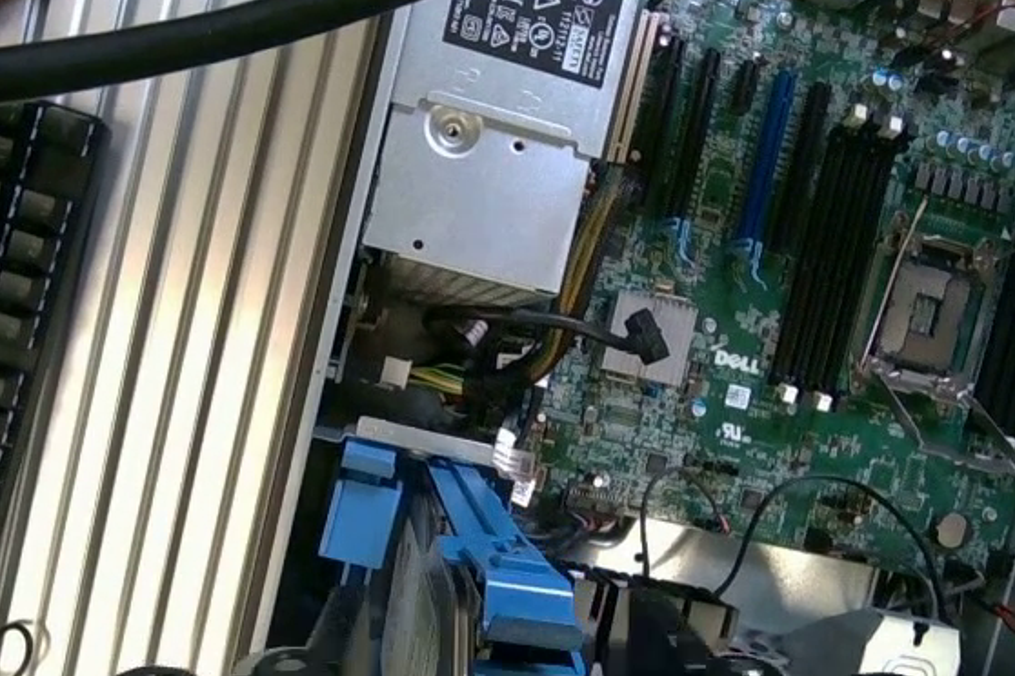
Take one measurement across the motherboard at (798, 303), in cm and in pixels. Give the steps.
Real size ≈ 26.0 cm
Edge pixels: (771, 487), (841, 12)
Size in pixels = √((841 - 771)² + (487 - 12)²) = 480 px
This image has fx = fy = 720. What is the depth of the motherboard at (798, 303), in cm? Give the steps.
Depth = focal length · real size / size in pixels = 720 · 26.0 / 480 = 39.0 cm
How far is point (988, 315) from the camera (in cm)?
40.4
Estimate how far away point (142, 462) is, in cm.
37.6
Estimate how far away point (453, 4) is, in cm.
21.0
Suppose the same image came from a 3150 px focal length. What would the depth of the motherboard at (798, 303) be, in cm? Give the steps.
Depth = focal length · real size / size in pixels = 3150 · 26.0 / 480 = 170.6 cm
